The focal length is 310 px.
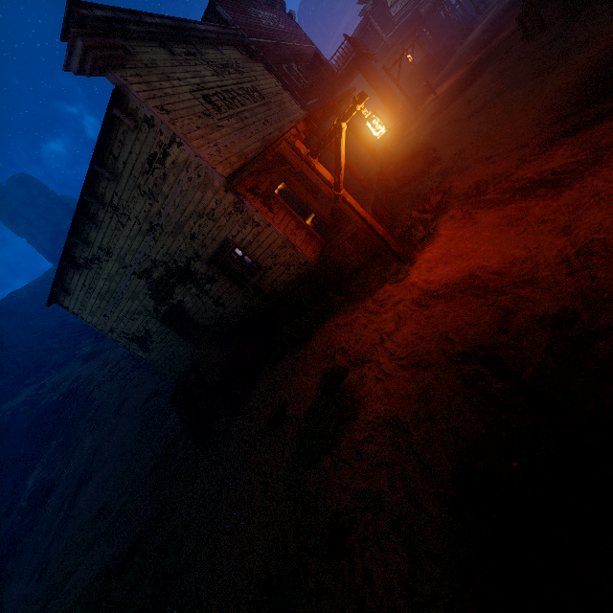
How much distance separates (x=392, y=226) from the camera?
877cm

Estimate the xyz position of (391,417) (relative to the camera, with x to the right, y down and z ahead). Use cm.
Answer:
(114, 149, 412)

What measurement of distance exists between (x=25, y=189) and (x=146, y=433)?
321ft

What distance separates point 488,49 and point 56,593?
95.7 ft

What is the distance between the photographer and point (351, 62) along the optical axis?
17125mm

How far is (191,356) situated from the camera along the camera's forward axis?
13117mm

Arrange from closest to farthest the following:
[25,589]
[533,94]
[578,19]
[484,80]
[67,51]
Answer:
[67,51], [533,94], [578,19], [484,80], [25,589]

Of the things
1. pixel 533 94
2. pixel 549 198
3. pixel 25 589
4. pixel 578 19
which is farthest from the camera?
pixel 25 589

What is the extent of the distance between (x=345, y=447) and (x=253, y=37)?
20.0 metres

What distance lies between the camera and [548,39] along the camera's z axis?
9.47 m

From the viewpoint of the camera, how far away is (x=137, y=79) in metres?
7.48

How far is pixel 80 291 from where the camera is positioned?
12133mm

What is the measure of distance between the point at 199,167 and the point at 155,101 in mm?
1832

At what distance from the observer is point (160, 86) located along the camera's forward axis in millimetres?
7957

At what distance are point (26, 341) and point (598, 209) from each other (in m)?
55.6

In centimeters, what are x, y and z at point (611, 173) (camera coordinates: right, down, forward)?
(402, -175, 404)

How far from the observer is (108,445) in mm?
17812

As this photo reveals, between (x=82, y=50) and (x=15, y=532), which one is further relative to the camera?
(x=15, y=532)

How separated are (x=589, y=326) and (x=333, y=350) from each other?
437 centimetres

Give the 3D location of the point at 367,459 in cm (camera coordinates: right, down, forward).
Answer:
(79, 198, 397)

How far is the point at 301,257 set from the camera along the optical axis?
8688 mm

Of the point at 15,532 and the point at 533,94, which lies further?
the point at 15,532

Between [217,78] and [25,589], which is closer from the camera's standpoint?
[217,78]
